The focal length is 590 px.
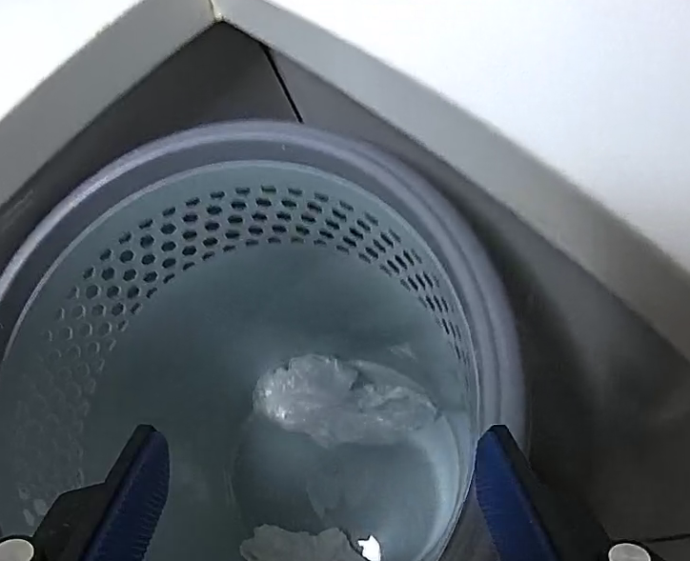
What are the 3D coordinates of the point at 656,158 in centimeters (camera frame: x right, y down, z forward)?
(7.9, -3.2, 13.2)

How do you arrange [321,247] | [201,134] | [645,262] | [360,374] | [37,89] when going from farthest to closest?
1. [360,374]
2. [321,247]
3. [201,134]
4. [37,89]
5. [645,262]

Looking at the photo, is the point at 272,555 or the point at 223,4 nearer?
the point at 223,4

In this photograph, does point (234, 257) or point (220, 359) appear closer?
point (234, 257)

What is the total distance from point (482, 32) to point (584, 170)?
0.196 ft

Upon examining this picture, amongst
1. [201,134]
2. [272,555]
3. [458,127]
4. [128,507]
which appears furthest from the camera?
[272,555]

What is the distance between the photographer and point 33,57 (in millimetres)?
238

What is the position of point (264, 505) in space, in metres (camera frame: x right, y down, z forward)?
(-0.062, 0.176, 0.433)

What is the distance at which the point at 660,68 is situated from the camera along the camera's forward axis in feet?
0.47

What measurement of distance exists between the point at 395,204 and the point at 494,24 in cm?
8.7

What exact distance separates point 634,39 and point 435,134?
0.07 meters

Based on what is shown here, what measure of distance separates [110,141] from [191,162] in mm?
46

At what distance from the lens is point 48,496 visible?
0.27 meters

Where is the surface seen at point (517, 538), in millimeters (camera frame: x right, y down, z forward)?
(30, 44, 91)

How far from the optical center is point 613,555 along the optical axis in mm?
74

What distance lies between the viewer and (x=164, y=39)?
0.832 ft

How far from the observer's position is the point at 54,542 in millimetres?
77

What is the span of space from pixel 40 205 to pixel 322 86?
162 millimetres

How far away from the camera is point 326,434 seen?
1.461ft

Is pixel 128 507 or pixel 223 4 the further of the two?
pixel 223 4

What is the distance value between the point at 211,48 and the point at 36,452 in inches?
9.26

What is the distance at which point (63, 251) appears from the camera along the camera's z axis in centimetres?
28.3

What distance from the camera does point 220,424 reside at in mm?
440
